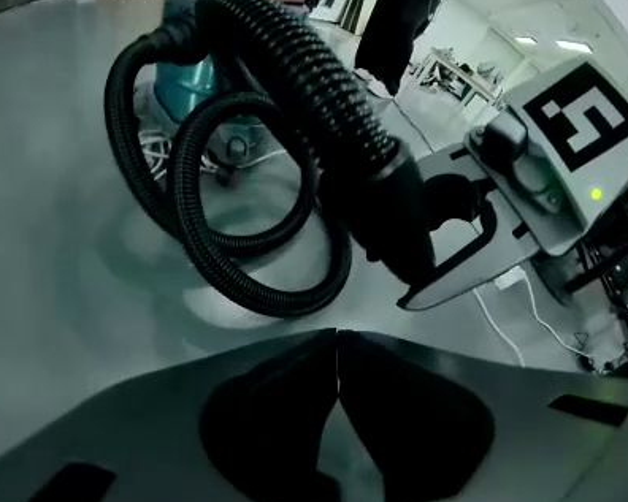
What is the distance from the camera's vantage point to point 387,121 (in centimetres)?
115.4

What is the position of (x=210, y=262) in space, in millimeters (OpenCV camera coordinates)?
(-116, 14, 261)

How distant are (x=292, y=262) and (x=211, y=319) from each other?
19.1 cm

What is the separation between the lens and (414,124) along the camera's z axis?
4.375 ft

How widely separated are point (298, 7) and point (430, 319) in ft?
2.542

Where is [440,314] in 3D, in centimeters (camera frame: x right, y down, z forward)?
(32.1, 17.3, 57.1)

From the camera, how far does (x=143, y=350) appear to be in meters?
0.323

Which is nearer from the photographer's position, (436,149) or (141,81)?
(141,81)

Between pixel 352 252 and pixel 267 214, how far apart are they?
0.725 ft

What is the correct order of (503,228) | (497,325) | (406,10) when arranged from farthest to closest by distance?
(406,10), (497,325), (503,228)

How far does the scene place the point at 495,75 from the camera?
2.045 meters

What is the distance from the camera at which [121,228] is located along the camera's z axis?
389 millimetres

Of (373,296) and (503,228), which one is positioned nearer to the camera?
(503,228)

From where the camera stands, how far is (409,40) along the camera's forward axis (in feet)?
3.825

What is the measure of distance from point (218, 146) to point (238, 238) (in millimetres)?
217

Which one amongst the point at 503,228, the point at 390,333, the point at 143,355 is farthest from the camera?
the point at 390,333

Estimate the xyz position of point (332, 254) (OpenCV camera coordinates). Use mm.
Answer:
(40, 8, 535)

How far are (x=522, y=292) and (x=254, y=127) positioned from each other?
1.147 meters

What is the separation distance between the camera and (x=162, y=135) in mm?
467

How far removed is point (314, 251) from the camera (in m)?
0.533

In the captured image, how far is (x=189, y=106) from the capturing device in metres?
0.403

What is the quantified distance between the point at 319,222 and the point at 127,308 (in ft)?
1.402
